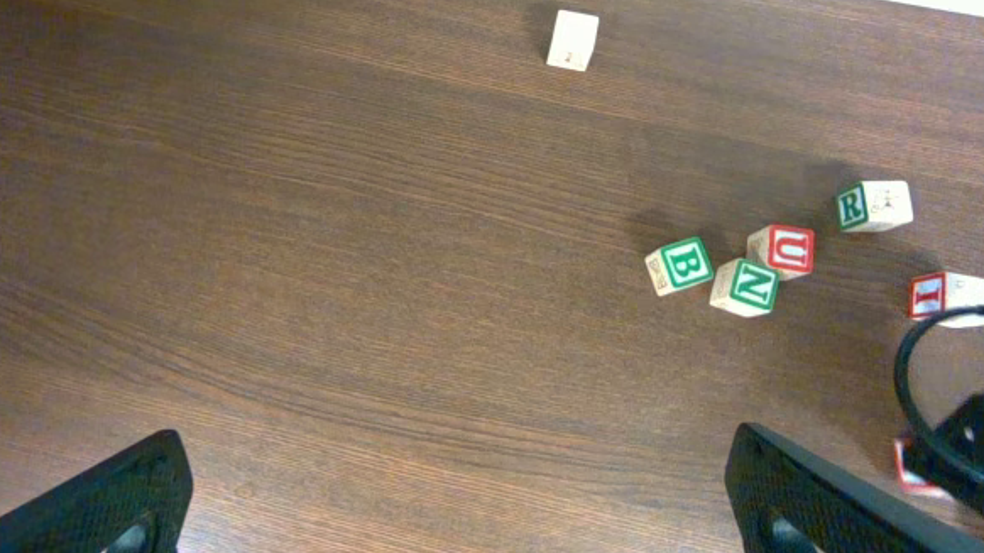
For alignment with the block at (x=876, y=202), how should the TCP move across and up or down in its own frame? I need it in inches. right 11.3, down 2.2
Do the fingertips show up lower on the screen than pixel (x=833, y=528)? no
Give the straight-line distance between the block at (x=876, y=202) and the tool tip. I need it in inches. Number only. 16.1
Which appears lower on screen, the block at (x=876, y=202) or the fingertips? the fingertips
